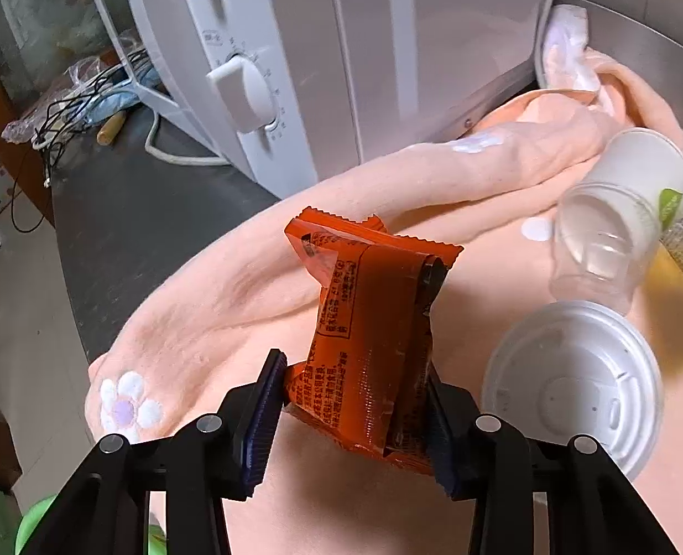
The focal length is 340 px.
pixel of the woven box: Woven box not visible
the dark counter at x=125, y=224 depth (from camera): 25.4 centimetres
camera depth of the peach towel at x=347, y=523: 11.4 centimetres
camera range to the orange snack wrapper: 8.9 centimetres
